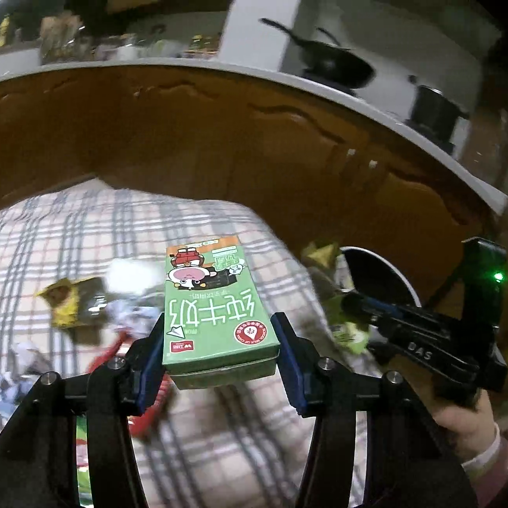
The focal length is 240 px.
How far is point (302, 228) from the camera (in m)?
0.773
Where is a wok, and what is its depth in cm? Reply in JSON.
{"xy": [340, 66], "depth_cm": 56.3}
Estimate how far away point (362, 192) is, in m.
0.597
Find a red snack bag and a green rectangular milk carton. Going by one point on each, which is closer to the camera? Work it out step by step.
Red snack bag: at (140, 426), depth ≈ 13.2 cm
Green rectangular milk carton: at (220, 337), depth ≈ 9.1 cm
Comparison: 9.1 < 13.2
Answer: green rectangular milk carton
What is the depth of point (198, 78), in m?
0.695
